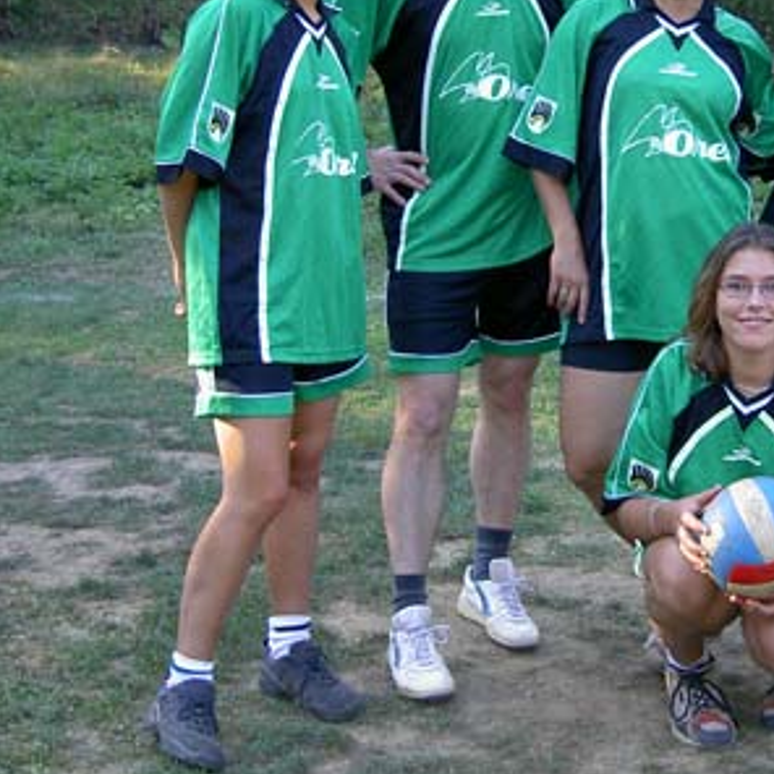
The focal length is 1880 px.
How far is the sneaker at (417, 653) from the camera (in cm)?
391.0
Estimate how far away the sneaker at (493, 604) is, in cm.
415.0
